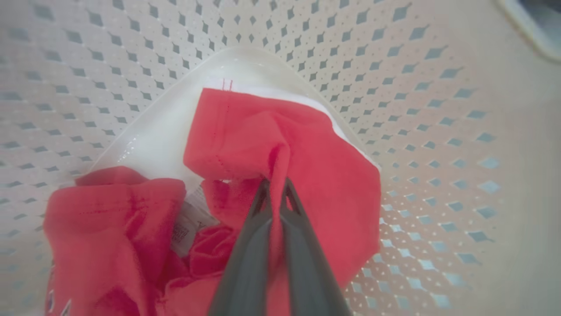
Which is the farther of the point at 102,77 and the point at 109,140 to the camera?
the point at 109,140

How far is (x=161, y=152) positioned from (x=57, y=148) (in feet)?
0.249

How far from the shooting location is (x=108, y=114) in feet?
0.575

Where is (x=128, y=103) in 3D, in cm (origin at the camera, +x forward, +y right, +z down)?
(18.4, -13.6, -5.6)

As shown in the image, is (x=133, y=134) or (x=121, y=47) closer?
(x=121, y=47)

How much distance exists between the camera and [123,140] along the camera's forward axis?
7.70 inches

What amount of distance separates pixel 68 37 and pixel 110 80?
46 mm

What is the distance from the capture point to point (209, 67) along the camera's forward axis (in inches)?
8.04

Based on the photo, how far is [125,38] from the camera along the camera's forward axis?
141 millimetres

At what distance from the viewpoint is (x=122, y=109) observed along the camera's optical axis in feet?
0.600

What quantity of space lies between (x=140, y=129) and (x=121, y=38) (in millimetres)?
84

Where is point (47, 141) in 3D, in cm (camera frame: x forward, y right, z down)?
(14.6, -17.2, -1.8)

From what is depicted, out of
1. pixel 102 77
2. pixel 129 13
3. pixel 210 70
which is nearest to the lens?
pixel 129 13

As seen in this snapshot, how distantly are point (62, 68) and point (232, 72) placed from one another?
4.78 inches

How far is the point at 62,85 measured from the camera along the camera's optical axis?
0.421 ft

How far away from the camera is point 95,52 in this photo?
13.2 cm

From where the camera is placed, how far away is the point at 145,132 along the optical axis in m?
0.201

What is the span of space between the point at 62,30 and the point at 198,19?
0.272 feet

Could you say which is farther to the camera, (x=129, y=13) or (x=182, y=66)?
(x=182, y=66)

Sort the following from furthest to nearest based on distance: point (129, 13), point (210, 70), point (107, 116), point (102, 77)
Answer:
point (210, 70) > point (107, 116) > point (102, 77) > point (129, 13)

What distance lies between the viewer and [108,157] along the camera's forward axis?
192 mm

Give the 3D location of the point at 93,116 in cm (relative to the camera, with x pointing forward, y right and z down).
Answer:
(16.6, -15.3, -4.1)

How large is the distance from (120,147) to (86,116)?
4.0cm
